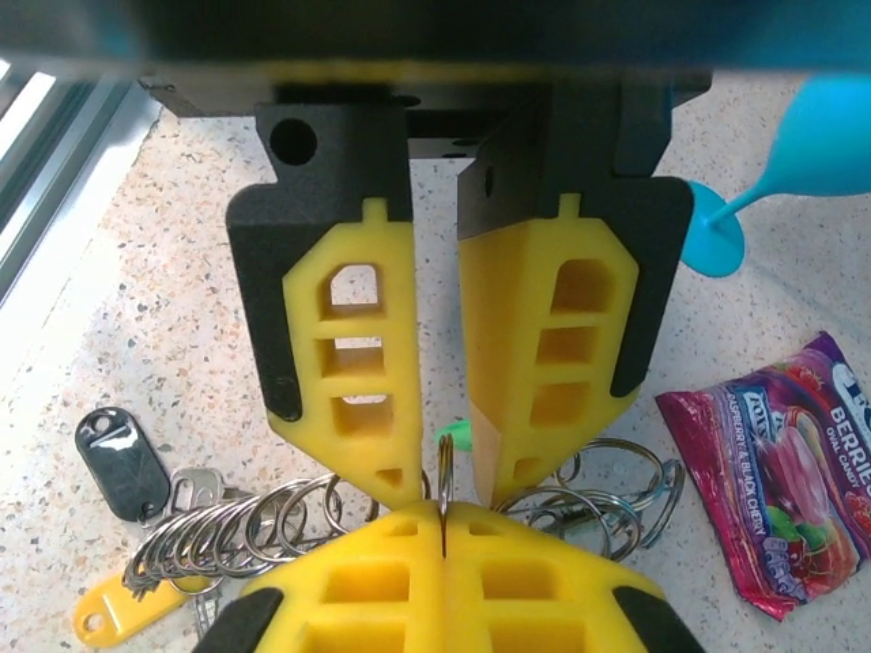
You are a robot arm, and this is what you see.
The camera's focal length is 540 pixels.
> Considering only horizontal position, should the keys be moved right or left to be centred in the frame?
right
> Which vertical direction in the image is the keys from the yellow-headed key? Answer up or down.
up
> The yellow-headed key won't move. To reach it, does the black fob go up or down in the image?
down
